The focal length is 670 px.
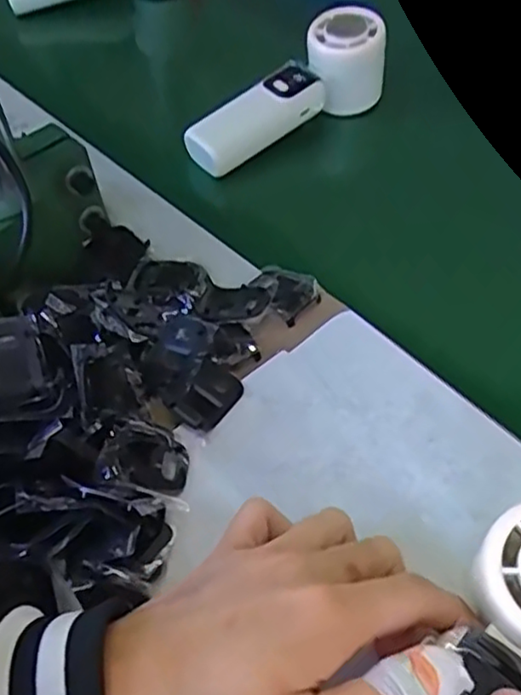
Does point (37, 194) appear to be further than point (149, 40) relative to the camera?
No

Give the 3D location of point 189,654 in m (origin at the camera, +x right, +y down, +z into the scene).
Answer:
(-0.023, 0.100, 0.214)

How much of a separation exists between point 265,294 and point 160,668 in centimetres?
23.4

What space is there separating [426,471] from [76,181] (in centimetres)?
26.6

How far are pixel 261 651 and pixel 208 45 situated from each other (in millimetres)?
663

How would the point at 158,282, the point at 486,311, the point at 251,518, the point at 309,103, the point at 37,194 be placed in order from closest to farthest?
the point at 251,518, the point at 37,194, the point at 158,282, the point at 309,103, the point at 486,311

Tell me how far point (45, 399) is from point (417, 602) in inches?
7.40

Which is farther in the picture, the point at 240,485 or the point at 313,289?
the point at 313,289

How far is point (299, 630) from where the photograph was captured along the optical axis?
216 millimetres

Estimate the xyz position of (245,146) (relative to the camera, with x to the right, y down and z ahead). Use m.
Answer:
(-0.010, -0.141, 0.479)

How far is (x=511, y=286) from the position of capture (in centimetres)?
65.3

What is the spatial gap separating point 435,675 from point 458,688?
1.1 centimetres

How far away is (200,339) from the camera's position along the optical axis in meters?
0.36

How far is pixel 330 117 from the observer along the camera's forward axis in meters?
0.52

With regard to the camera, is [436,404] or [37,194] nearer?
[436,404]

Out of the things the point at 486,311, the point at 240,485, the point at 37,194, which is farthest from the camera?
the point at 486,311

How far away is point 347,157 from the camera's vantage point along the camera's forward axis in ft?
1.80

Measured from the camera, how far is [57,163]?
40.2 cm

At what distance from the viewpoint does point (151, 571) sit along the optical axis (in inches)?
11.46

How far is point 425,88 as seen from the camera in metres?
0.54

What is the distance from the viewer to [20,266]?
0.38 m

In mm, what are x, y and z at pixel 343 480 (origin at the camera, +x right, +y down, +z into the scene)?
(40, 65, 322)

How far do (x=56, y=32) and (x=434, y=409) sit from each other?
55.3 centimetres
